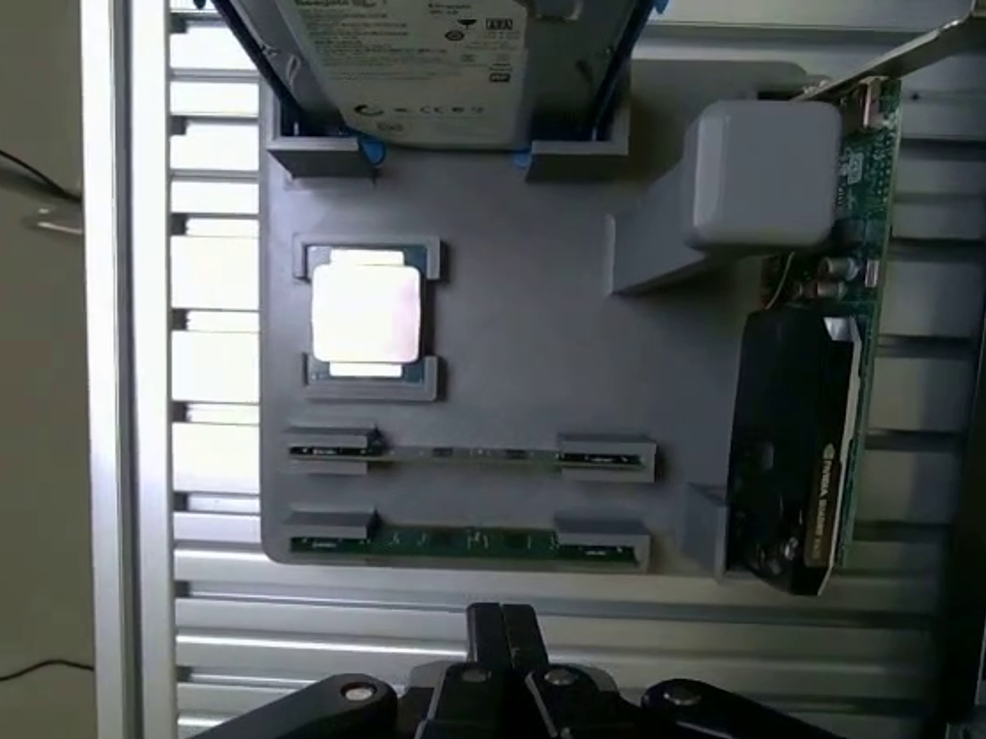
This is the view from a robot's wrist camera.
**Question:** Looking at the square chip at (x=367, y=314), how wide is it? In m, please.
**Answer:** Around 0.043m.

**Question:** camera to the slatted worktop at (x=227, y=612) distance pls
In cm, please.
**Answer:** Around 31.4cm.

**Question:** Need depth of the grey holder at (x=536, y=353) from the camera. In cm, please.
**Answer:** Around 28.6cm.

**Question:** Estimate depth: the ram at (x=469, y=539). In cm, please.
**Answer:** Around 28.6cm.

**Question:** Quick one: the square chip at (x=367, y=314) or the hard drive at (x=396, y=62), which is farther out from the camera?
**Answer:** The square chip.

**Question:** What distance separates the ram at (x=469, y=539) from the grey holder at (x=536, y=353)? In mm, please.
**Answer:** Around 81mm.

